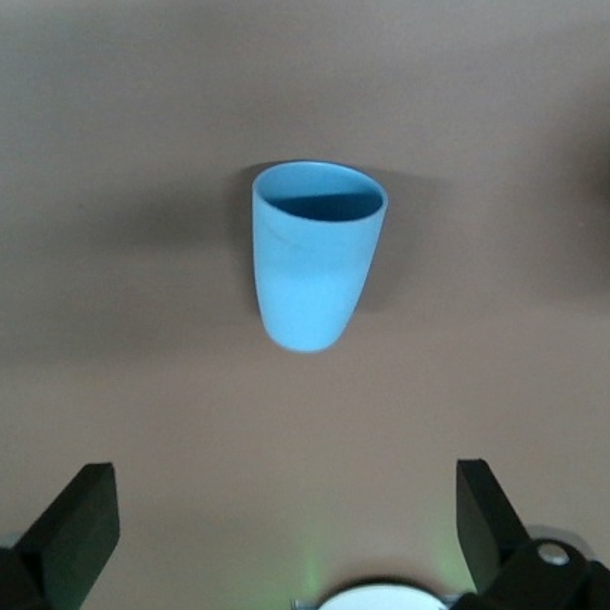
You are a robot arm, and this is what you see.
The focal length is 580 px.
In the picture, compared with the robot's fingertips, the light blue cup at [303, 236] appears higher.
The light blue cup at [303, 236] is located 6.6 inches from the end effector's fingertips.
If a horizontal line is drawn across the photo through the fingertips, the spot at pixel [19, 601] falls below it.
